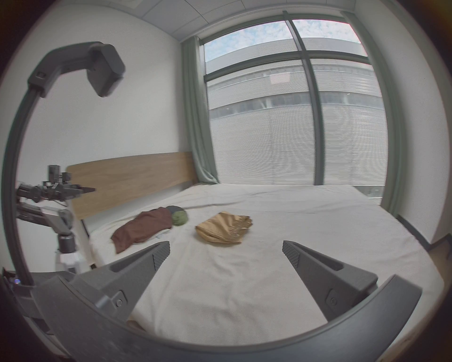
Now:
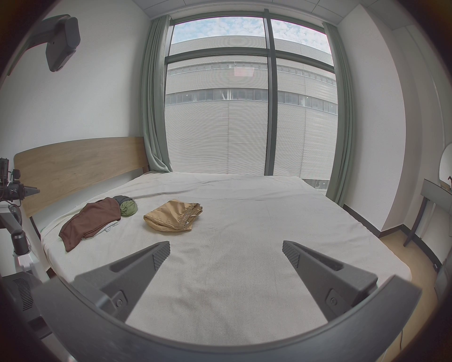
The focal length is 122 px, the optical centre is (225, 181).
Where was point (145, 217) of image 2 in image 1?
[196, 227]
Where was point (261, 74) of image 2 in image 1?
[298, 77]
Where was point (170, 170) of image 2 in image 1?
[218, 182]
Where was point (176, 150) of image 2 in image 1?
[222, 162]
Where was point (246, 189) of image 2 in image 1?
[295, 200]
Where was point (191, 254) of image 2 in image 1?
[240, 267]
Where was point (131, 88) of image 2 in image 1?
[175, 108]
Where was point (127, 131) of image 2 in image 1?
[177, 146]
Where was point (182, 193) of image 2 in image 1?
[231, 205]
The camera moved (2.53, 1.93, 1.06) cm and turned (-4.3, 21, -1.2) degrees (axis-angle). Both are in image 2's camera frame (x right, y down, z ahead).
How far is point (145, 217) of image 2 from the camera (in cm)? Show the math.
In image 1: (196, 227)
Lens distortion: too large to triangulate
Depth by eye ~ 51.5 cm
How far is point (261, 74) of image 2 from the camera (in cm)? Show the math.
In image 1: (298, 77)
Lens distortion: too large to triangulate
Depth by eye ~ 121.1 cm
